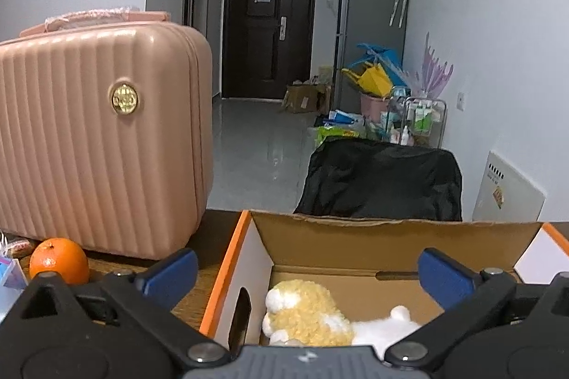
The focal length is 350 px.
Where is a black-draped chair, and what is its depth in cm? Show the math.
Location: (381, 180)
Edges: (306, 176), (462, 183)
Size in pixels = sqrt((462 - 306)^2 + (183 - 176)^2) = 156 px
Real size: about 50.1 cm
Depth = focal length * real size / size in pixels = 350 * 50.1 / 156 = 112.4 cm
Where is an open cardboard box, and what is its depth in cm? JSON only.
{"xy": [348, 236], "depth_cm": 32.6}
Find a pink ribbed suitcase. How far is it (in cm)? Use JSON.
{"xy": [88, 138], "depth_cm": 26.4}
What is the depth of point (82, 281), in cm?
26.0
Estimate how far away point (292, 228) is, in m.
0.324
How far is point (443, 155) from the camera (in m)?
1.041
